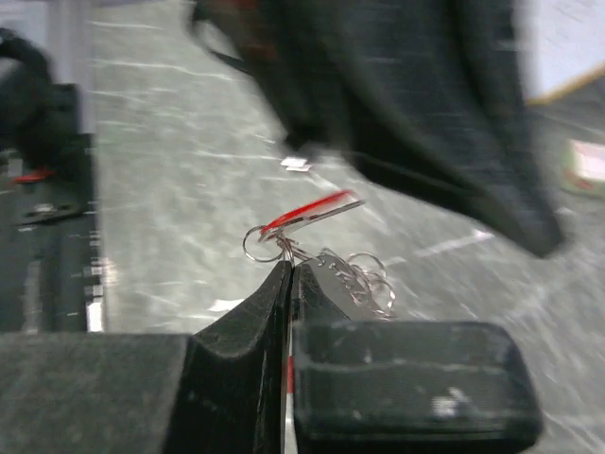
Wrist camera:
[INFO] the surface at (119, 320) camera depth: 36.8cm
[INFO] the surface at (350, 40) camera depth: 7.0cm
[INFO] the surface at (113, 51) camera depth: 53.0cm
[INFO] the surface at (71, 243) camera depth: 39.8cm
